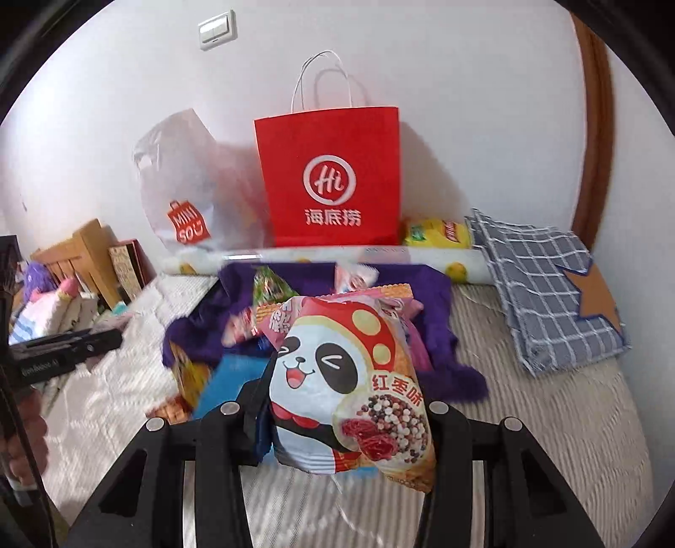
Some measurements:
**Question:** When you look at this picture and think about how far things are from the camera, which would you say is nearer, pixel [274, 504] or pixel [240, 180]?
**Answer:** pixel [274, 504]

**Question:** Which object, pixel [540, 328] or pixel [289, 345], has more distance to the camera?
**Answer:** pixel [540, 328]

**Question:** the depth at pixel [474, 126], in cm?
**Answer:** 36.1 cm

